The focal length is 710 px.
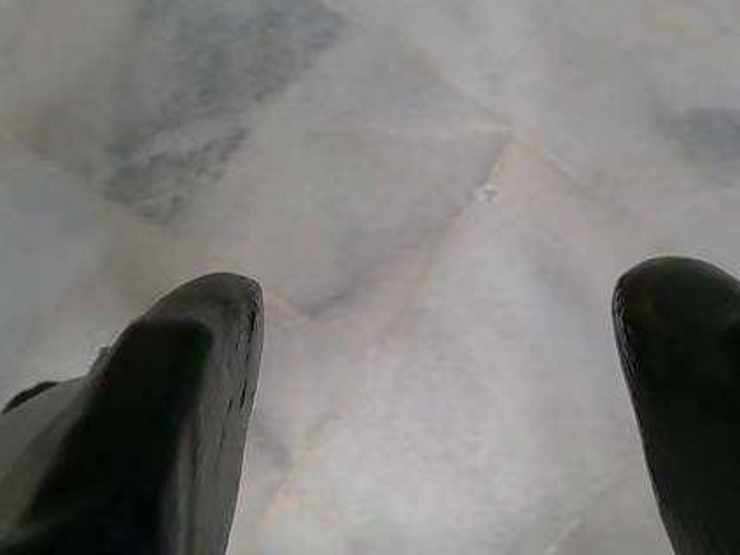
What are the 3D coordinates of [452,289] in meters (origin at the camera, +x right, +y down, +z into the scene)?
(0.076, 0.011, 0.653)

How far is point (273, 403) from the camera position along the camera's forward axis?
0.65m

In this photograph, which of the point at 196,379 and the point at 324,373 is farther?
the point at 324,373

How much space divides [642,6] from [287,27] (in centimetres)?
32.2

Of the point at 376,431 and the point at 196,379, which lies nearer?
the point at 196,379

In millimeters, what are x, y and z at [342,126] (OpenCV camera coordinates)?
(-25, -135, 639)

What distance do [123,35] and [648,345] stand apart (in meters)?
0.63

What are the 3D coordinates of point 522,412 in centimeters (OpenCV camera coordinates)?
(14.2, 12.5, 66.2)

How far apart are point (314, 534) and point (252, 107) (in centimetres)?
39.6

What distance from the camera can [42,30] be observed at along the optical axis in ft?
2.03

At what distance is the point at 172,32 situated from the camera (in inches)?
24.66

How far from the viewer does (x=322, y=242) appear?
644 mm

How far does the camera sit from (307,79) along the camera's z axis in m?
0.64

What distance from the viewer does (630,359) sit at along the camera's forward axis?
9.3 centimetres

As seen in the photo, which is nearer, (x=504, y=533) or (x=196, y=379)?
(x=196, y=379)

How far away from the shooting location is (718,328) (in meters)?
0.08

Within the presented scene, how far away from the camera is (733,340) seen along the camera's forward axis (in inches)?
2.93

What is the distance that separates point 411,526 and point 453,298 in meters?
0.22

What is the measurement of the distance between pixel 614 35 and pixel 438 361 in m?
0.34

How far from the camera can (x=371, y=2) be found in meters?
0.63

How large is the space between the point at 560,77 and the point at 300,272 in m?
0.29
